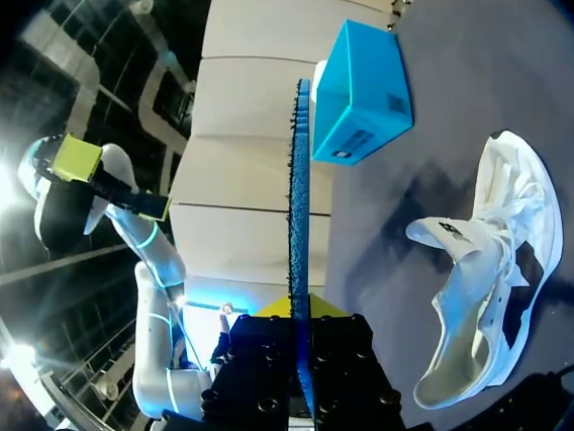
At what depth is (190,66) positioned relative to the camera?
173.06 inches

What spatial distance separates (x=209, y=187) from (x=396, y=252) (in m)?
1.544

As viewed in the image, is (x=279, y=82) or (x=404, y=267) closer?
(x=404, y=267)

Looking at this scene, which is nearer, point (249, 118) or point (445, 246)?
point (445, 246)

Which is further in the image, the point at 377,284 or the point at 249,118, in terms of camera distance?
the point at 249,118

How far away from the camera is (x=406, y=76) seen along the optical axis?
344 mm

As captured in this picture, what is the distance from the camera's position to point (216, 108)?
5.728 ft

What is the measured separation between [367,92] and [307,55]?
172.1 cm

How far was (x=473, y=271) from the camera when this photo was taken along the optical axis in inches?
3.12

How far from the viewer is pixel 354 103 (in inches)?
13.13

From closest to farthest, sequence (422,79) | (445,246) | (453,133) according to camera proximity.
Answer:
(445,246) < (453,133) < (422,79)

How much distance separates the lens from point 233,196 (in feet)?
5.364

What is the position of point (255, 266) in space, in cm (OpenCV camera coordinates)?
(-28.9, 45.7, 186.0)

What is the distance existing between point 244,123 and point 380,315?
188.1 centimetres

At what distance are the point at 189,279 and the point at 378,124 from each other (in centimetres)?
210.2

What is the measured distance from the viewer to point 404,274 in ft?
1.170

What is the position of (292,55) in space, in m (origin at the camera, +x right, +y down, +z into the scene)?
(0.022, -1.466, 1.546)

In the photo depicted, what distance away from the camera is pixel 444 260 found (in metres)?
0.256

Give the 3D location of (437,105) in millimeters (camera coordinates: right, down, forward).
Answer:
(258, -194, 266)

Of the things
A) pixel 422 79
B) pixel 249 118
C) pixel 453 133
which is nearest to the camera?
pixel 453 133

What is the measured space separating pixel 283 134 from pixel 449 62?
1.775 m

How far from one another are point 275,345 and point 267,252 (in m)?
1.742

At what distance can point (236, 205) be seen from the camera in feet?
5.291
